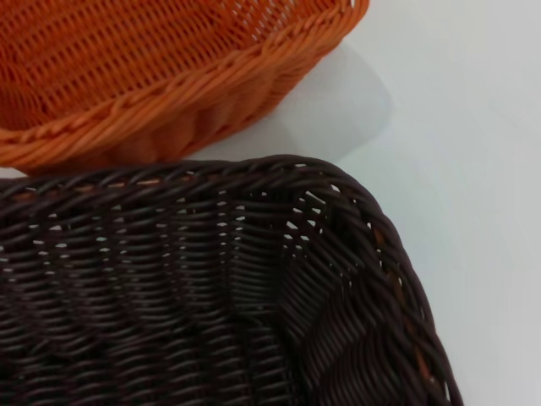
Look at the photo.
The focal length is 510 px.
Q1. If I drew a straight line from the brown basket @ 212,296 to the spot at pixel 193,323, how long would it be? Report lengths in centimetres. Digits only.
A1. 2.0

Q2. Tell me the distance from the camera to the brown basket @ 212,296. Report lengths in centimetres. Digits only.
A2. 26.0

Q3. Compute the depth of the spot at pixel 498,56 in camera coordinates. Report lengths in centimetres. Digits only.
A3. 38.6

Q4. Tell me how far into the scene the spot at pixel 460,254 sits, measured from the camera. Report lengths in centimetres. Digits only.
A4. 30.9

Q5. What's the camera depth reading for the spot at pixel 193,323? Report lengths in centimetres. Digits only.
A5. 26.6

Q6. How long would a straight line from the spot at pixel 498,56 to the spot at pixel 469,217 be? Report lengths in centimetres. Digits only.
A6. 14.4

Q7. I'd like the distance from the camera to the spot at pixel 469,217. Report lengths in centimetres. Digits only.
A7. 32.1

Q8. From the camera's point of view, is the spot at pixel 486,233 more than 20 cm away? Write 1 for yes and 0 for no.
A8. 1

